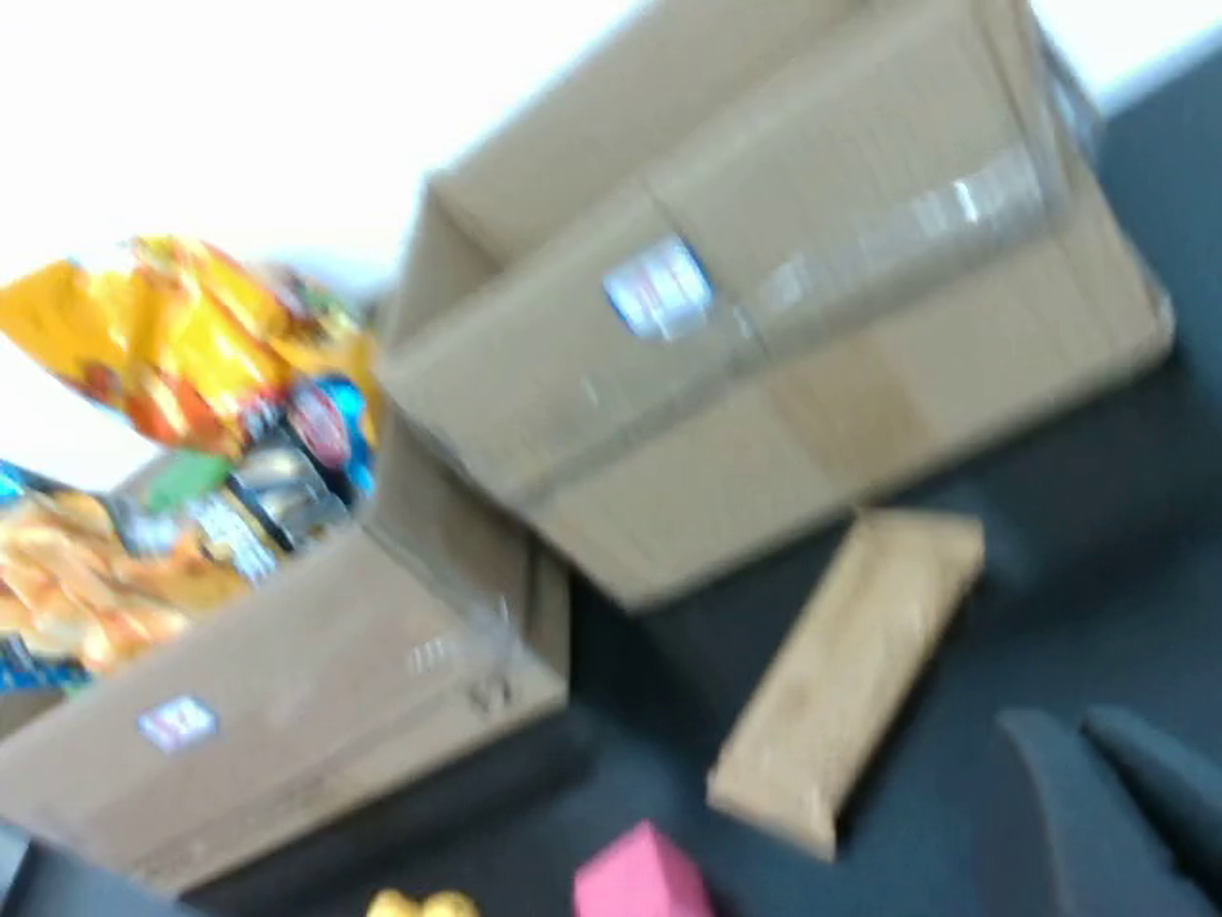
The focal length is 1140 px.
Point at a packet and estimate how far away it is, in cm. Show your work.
Position in the image: (844, 673)
Edge pixels: (764, 830), (928, 513)
Size in the image = sqrt((928 - 764)**2 + (830 - 513)**2) = 357 px
Actual size ~ 14.4 cm
Depth = focal length * actual size / size in the image = 1140 * 14.4 / 357 = 46.0 cm
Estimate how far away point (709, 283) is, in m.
0.432
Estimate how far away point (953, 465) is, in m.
0.478
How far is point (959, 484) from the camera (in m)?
0.469
